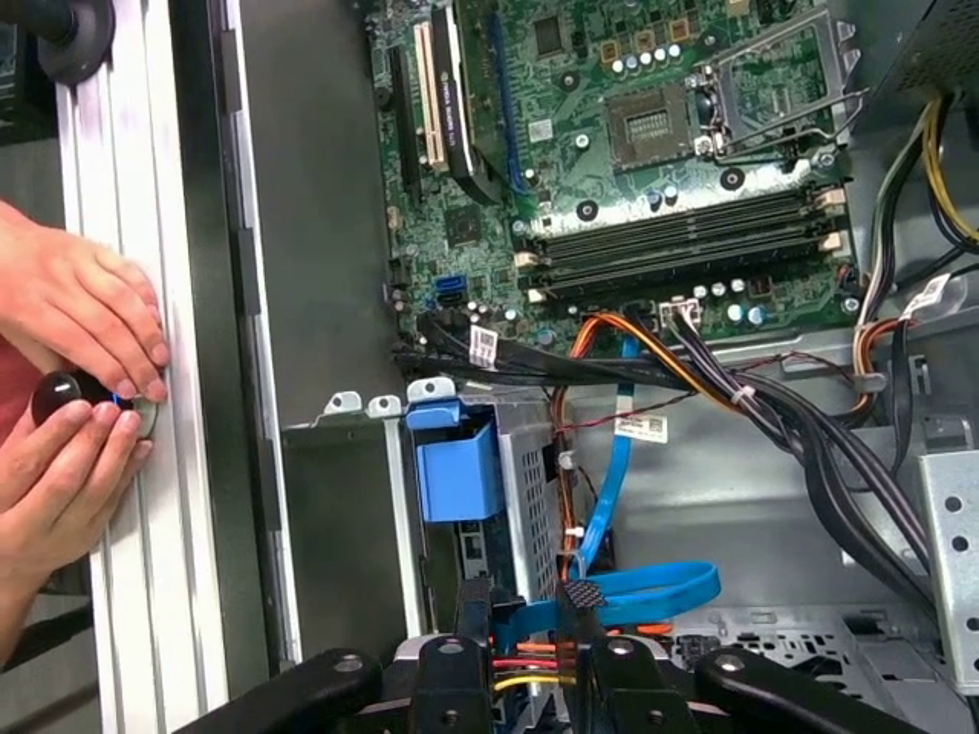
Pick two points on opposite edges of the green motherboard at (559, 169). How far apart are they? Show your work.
Physical size ≈ 25.1 cm
Opposite edges: (384, 180), (845, 152)
Apparent size = √((845 − 384)² + (180 − 152)²) = 462 px
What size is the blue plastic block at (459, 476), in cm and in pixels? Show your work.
Physical size ≈ 2.7 cm
Opposite edges: (455, 440), (465, 521)
Apparent size = √((465 − 455)² + (521 − 440)²) = 82 px
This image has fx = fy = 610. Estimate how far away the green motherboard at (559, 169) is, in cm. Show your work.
Distance from the camera = focal length × physical size / apparent size = 610 × 25.1 / 462 = 33.1 cm
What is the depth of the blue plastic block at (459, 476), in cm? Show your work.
Distance from the camera = focal length × physical size / apparent size = 610 × 2.7 / 82 = 20.1 cm
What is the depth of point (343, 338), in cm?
28.7
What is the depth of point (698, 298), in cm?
30.4
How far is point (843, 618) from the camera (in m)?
0.30
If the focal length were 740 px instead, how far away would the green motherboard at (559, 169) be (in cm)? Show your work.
Distance from the camera = focal length × physical size / apparent size = 740 × 25.1 / 462 = 40.2 cm
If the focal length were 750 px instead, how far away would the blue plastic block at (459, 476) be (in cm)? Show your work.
Distance from the camera = focal length × physical size / apparent size = 750 × 2.7 / 82 = 24.7 cm
